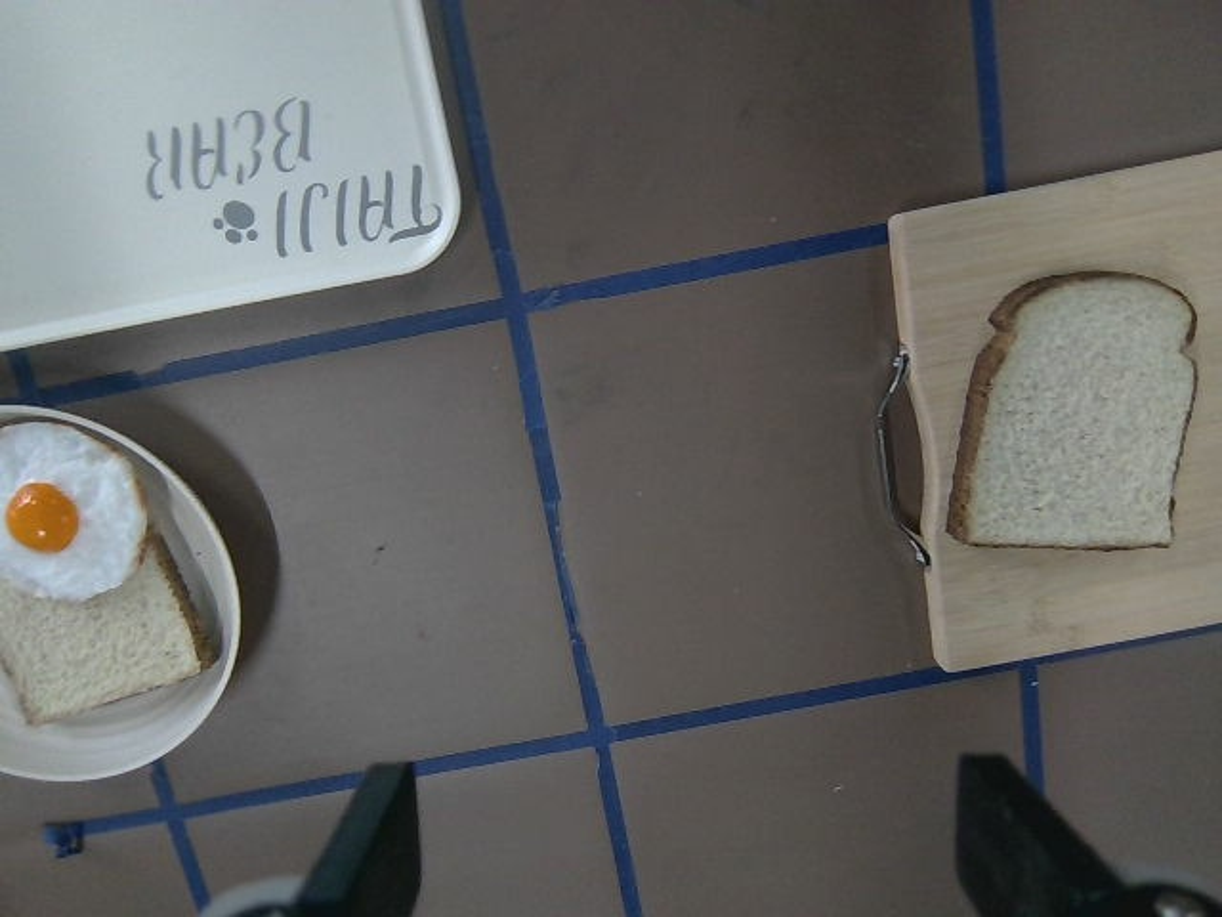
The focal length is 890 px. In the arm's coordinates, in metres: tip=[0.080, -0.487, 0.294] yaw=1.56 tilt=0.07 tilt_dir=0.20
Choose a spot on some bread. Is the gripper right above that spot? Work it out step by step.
Bread: at (1083, 377)
Where the gripper would land: (630, 466)
Gap right in the picture ≈ 0.219 m
Gap up in the picture ≈ 0.042 m
Picture right, in the arm's axes = (cos(yaw), sin(yaw)) = (cos(1.56), sin(1.56)) = (0.011, 1.000)
Picture up, in the arm's axes = (-sin(yaw), cos(yaw)) = (-1.000, 0.011)
Move = gap right × picture right + gap up × picture up = 0.219 × (0.011, 1.000) + 0.042 × (-1.000, 0.011) = (-0.040, 0.219) m
Target = tip + move = (0.080, -0.487) + (-0.040, 0.219) = (0.040, -0.268) m
Length of the move = √((-0.040)² + 0.219²) = 0.223 m
Lined up (within 0.02 m)? 0.223 ≥ 0.02, so no
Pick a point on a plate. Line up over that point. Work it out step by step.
Plate: at (111, 740)
Where the gripper would land: (630, 466)
Gap right in the picture ≈ -0.279 m
Gap up in the picture ≈ -0.140 m
Picture right, in the arm's axes = (cos(yaw), sin(yaw)) = (cos(1.56), sin(1.56)) = (0.011, 1.000)
Picture up, in the arm's axes = (-sin(yaw), cos(yaw)) = (-1.000, 0.011)
Move = gap right × picture right + gap up × picture up = -0.279 × (0.011, 1.000) + (-0.140) × (-1.000, 0.011) = (0.137, -0.281) m
Target = tip + move = (0.080, -0.487) + (0.137, -0.281) = (0.217, -0.768) m
Length of the move = √(0.137² + (-0.281)²) = 0.313 m
Lined up before the move (within 0.02 m)? 0.313 ≥ 0.02, so no
